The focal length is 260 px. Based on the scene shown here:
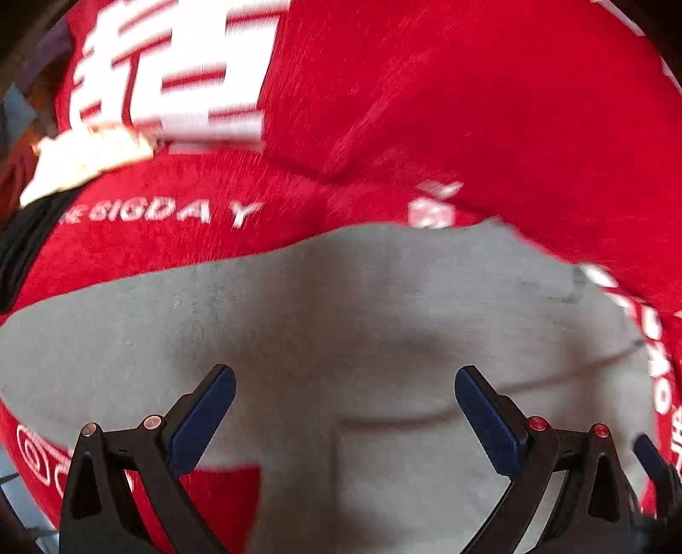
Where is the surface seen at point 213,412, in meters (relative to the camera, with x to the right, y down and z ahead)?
(-0.050, 0.047, 0.085)

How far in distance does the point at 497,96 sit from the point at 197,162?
0.295 metres

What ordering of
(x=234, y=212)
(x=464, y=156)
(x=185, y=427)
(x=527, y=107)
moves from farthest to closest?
(x=234, y=212) → (x=464, y=156) → (x=527, y=107) → (x=185, y=427)

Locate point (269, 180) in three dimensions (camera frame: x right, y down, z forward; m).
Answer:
(-0.074, -0.110, 0.242)

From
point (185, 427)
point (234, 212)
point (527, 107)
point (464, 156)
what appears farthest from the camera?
point (234, 212)

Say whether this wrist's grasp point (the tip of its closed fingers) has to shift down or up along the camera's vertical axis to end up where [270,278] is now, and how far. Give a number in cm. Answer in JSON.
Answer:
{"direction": "up", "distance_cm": 4.3}

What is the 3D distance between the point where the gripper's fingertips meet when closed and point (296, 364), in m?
0.044

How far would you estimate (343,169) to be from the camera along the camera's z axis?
9.06 inches

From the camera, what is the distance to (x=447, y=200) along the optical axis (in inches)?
8.83

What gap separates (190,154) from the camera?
0.243 meters

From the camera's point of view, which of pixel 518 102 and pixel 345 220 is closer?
pixel 518 102

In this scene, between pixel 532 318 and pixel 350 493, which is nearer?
pixel 350 493

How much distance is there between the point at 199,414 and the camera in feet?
0.247

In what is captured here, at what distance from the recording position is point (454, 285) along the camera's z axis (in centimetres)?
18.9

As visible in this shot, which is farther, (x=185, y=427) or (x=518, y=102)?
(x=518, y=102)

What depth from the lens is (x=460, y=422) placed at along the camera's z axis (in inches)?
5.54

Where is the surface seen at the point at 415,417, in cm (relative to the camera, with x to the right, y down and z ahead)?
(4.4, 7.8, 14.3)

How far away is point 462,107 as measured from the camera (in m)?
0.143

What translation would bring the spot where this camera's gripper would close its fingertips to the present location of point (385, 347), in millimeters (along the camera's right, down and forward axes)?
(27, 2, 33)

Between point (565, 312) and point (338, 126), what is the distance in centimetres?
27.0

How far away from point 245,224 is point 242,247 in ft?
0.081

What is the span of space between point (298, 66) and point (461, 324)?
237mm

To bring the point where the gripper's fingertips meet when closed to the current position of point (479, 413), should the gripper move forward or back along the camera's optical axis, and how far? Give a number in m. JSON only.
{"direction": "back", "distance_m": 0.048}

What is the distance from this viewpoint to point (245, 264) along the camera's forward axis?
18.7cm

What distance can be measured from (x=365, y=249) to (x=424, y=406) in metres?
0.120

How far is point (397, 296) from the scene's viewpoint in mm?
181

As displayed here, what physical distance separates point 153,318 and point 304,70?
0.222 meters
